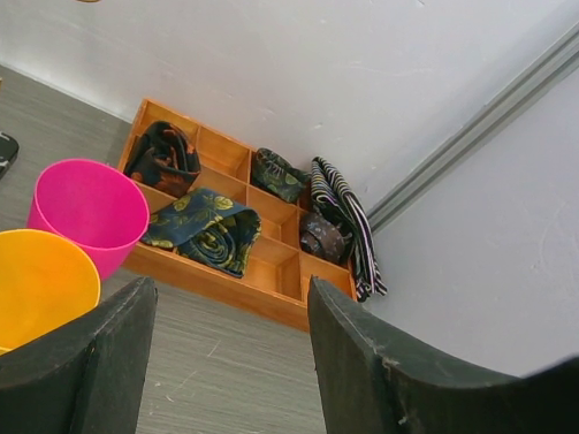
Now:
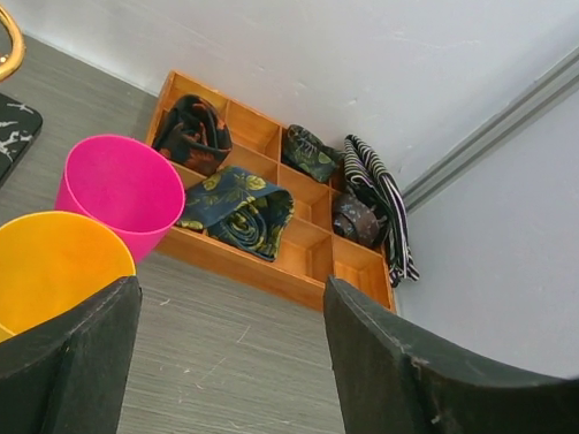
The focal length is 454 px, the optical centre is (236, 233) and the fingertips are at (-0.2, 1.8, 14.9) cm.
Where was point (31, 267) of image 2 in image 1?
[2, 283]
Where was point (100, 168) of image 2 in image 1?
[69, 190]
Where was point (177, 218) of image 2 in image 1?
[143, 236]
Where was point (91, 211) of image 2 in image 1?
[59, 229]
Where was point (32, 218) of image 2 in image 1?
[3, 236]
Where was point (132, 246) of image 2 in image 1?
[99, 263]
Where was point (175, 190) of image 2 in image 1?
[141, 209]
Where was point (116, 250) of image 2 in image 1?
[84, 266]
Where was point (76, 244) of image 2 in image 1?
[46, 261]
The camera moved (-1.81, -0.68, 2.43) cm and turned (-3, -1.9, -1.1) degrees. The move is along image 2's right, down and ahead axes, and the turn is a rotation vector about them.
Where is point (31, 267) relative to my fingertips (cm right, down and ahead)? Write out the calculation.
In image 1: (2, 283)
Lens distortion: small
With the camera's turn undone = (2, 283) rotated by (3, 1.9, 1.1) degrees = (21, 254)
Disparity in y = 254 - 267 = -13 px
Pixels from centre = 254 - 233 = 21 px
Depth = (focal length · move down - pixels from centre · move ahead) / disparity = (454 · (-0.68) - 21 · 2.43) / (-13) = (-308.72 - 51.03) / (-13) = -359.75 / (-13) = 27.7 cm
Right of the camera = (x - centre x) · depth / focal length = (31 - 236) · 27.7 / 454 = -12.5 cm
Down from the camera = (y - centre y) · depth / focal length = (267 - 233) · 27.7 / 454 = 2.1 cm
Offset = (right, down, depth) - fingertips = (-12.5, 2.1, 27.7) - (-0.2, 1.8, 14.9) = (-12.3, 0.3, 12.8) cm
Would the fingertips close on that exact spot? no
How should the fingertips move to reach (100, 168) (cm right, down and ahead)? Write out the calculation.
In image 1: (69, 190)
Lens distortion: small
With the camera's turn undone = (69, 190) rotated by (3, 1.9, 1.1) degrees = (86, 163)
Disparity in x = 86 - 100 = -14 px
Pixels from centre = 86 - 236 = -150 px
Depth = (focal length · move right - pixels from centre · move ahead) / disparity = (454 · (-1.81) - (-150) · 2.43) / (-14) = (-821.74 - (-364.5)) / (-14) = -457.24 / (-14) = 32.7 cm
Right of the camera = (x - centre x) · depth / focal length = (100 - 236) · 32.7 / 454 = -9.8 cm
Down from the camera = (y - centre y) · depth / focal length = (168 - 233) · 32.7 / 454 = -4.7 cm
Offset = (right, down, depth) - fingertips = (-9.8, -4.7, 32.7) - (-0.2, 1.8, 14.9) = (-9.6, -6.5, 17.8) cm
Would the fingertips close on that exact spot? no
